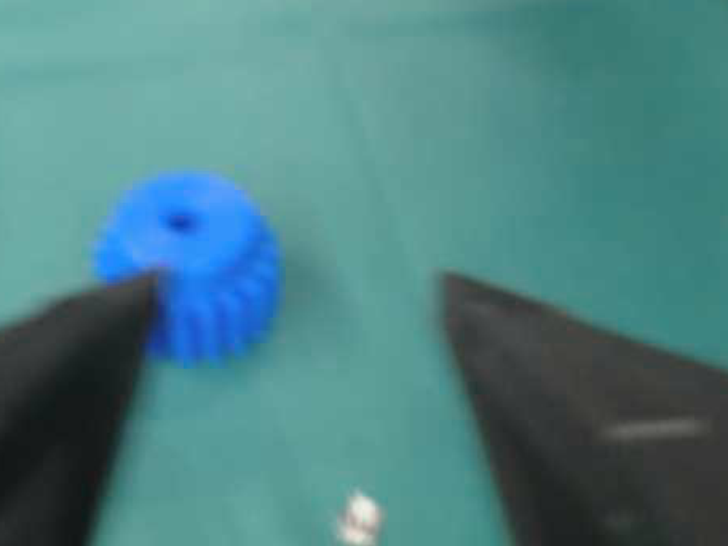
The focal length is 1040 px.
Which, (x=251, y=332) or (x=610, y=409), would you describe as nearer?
(x=610, y=409)

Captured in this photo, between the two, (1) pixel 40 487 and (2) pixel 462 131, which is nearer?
(1) pixel 40 487

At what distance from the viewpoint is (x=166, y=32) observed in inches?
19.85

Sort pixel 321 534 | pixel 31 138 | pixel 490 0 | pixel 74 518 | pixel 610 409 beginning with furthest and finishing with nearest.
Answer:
pixel 490 0
pixel 31 138
pixel 321 534
pixel 74 518
pixel 610 409

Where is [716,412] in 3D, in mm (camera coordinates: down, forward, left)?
(13, 102, -34)

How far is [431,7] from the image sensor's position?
0.528 meters

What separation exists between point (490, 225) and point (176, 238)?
0.450 ft

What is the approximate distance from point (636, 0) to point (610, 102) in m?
0.088

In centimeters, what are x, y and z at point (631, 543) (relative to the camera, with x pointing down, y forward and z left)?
(2.7, 10.7, -2.7)

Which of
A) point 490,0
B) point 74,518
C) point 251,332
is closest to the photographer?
point 74,518

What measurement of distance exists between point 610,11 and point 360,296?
23.3cm

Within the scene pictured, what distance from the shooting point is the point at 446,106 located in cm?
47.6

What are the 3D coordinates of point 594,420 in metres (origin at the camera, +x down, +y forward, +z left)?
(0.016, 0.112, -0.024)

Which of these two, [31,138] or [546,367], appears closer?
[546,367]

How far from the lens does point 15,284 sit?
0.391 meters

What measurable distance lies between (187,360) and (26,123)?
0.157 m

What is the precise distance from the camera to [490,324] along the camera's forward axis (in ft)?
0.483

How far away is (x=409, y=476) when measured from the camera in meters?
0.344

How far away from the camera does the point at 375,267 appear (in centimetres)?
40.7

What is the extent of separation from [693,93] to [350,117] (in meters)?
0.161

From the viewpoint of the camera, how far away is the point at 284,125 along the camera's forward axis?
46.2 centimetres

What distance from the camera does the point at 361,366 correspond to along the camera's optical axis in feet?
1.227

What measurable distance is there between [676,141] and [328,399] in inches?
8.26
